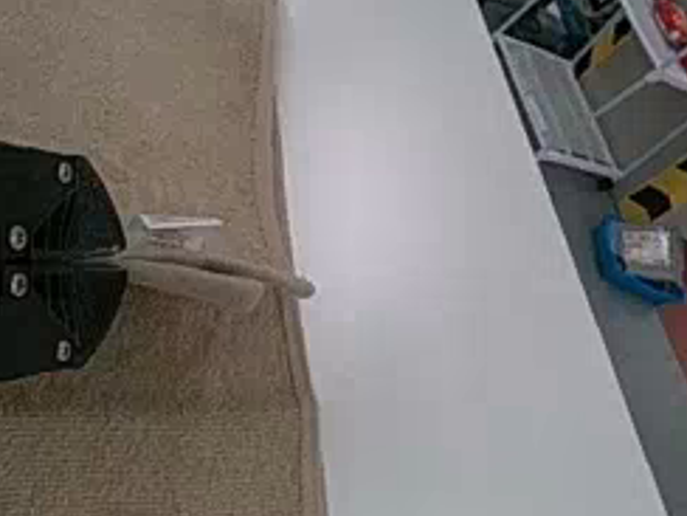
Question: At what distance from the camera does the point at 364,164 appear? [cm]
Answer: 37.2 centimeters

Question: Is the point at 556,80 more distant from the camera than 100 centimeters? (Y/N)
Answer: Y

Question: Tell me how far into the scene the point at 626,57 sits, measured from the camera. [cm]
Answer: 220.2 centimeters

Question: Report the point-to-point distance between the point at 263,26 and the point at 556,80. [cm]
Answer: 210.7 centimeters

